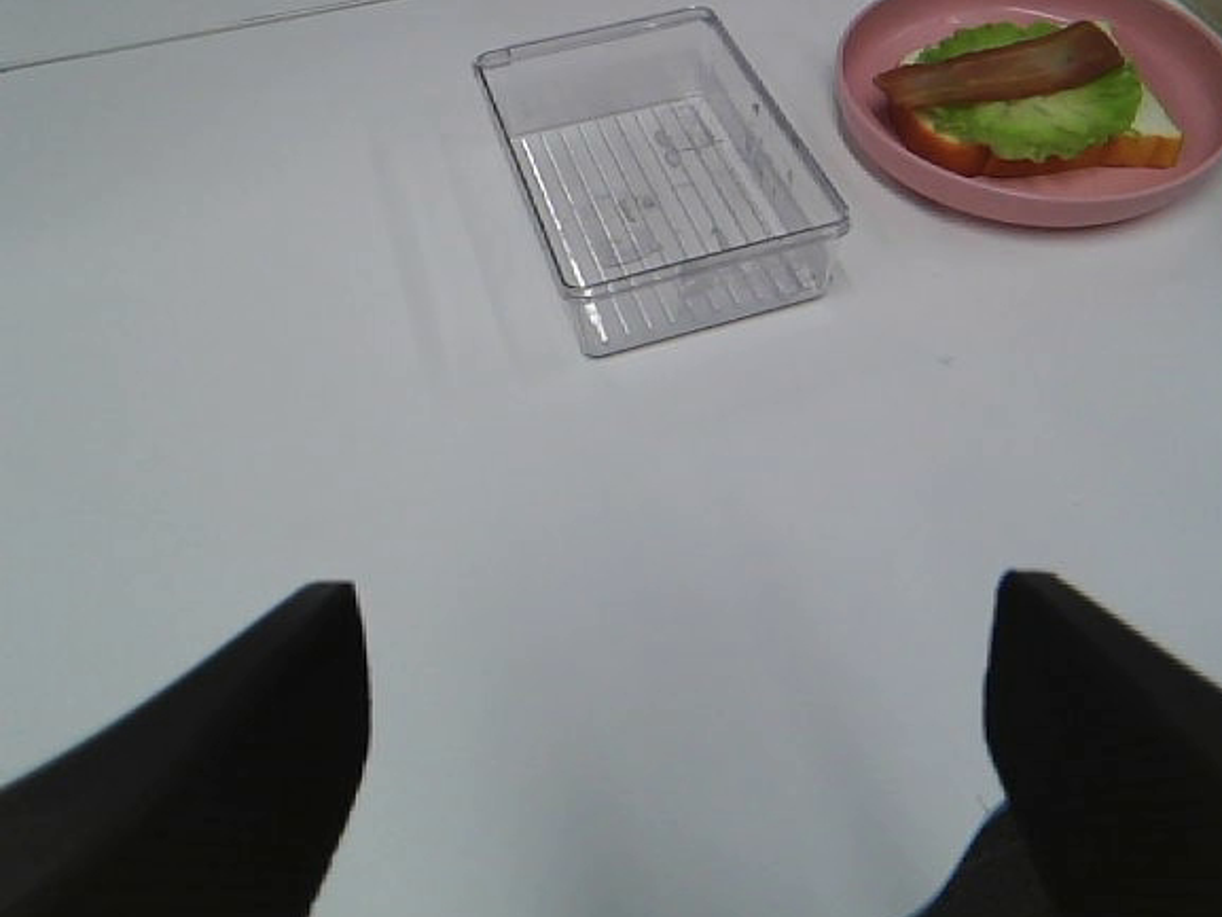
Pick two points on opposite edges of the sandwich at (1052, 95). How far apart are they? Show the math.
Physical span ≈ 13.0 cm
Opposite edges: (890, 107), (1147, 89)
Apparent span = √((1147 − 890)² + (107 − 89)²) = 258 px
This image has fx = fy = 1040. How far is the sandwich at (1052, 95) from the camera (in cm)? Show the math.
Depth = focal length × physical span ÷ apparent span = 1040 × 13.0 ÷ 258 = 52.4 cm
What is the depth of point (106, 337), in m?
0.485
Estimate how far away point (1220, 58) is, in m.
0.559
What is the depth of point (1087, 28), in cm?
56.5
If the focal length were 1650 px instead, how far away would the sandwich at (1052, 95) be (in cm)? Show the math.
Depth = focal length × physical span ÷ apparent span = 1650 × 13.0 ÷ 258 = 83.1 cm
